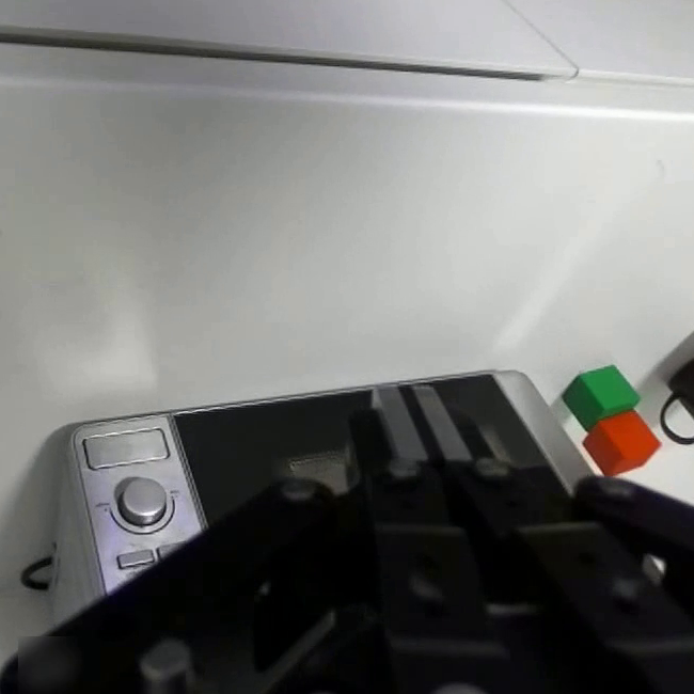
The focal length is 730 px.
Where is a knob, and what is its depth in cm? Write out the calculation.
Pixel: (143, 502)
Edge pixels: (117, 506), (169, 498)
Span in pixels = sqrt((169 - 117)^2 + (506 - 498)^2) = 53 px
Physical span: about 3.5 cm
Distance from the camera = focal length * physical span / span in pixels = 730 * 3.5 / 53 = 48.2 cm
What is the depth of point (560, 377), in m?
0.786
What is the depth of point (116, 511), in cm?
50.1
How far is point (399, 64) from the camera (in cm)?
46.6
